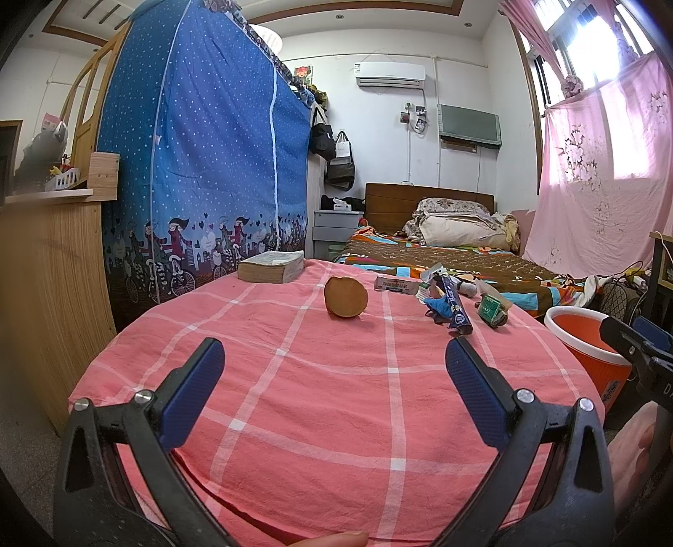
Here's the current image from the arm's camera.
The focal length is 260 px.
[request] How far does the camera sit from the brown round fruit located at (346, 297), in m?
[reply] 0.302 meters
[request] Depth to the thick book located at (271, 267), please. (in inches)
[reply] 17.1 inches
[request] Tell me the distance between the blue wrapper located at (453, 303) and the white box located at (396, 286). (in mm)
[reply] 137 millimeters
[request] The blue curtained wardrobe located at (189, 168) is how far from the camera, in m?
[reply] 0.731 meters
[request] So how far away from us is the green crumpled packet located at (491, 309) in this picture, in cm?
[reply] 29.2 centimeters
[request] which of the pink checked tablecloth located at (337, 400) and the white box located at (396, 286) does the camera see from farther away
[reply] the white box
